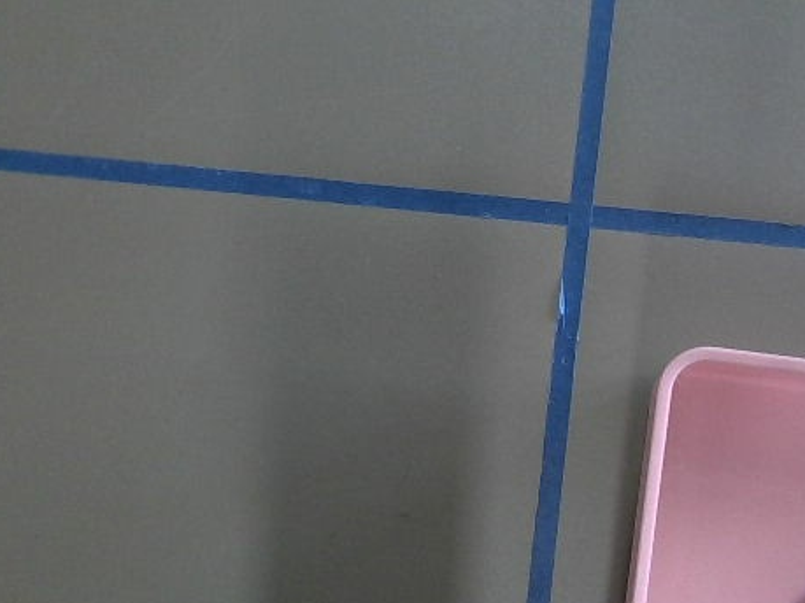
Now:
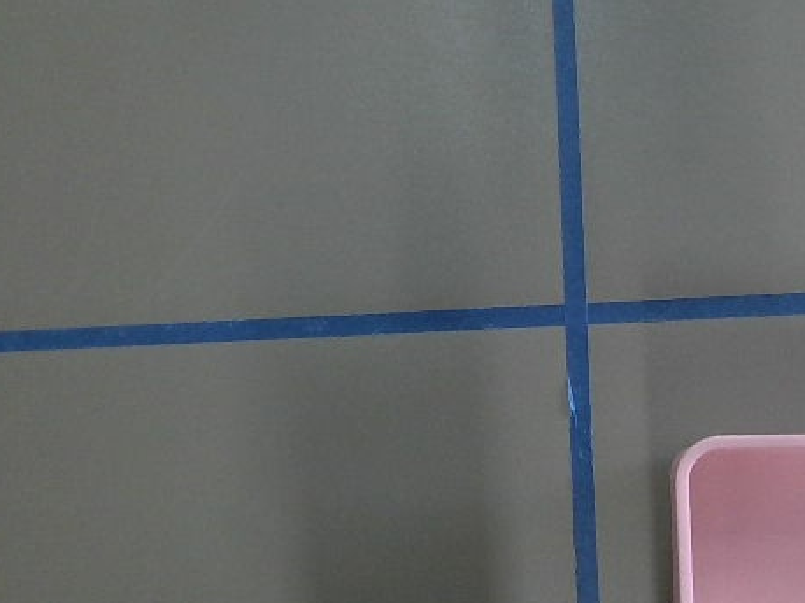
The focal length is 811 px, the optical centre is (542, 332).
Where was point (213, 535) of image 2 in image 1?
[175, 388]
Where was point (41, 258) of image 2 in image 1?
[28, 75]
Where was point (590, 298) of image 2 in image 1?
[597, 201]
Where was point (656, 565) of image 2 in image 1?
[623, 482]
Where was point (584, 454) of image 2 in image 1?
[567, 361]
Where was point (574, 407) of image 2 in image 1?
[563, 311]
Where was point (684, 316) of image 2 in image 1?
[692, 233]
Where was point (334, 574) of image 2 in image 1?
[294, 444]
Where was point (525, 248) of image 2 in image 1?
[537, 138]
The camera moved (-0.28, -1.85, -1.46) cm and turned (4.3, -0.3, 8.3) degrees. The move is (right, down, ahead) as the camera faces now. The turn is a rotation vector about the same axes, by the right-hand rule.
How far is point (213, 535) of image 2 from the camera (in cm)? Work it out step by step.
In image 1: (175, 388)
Lens distortion: small
With the camera's turn undone = (175, 388) rotated by (-4.3, 0.3, -8.3) degrees = (193, 502)
Shift in y = 502 - 535 = -33 px
Pixels from centre = 502 - 332 = 170 px
Depth = (focal length · move down - pixels from centre · move ahead) / shift = (811 · (-1.85) - 170 · (-1.46)) / (-33) = (-1500.35 - (-248.2)) / (-33) = -1252.15 / (-33) = 37.9 cm
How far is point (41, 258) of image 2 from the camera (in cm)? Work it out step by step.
In image 1: (28, 75)
Lens distortion: small
With the camera's turn undone = (28, 75) rotated by (-4.3, 0.3, -8.3) degrees = (16, 215)
Shift in y = 215 - 258 = -43 px
Pixels from centre = 215 - 332 = -117 px
Depth = (focal length · move down - pixels from centre · move ahead) / shift = (811 · (-1.85) - (-117) · (-1.46)) / (-43) = (-1500.35 - 170.82) / (-43) = -1671.17 / (-43) = 38.9 cm
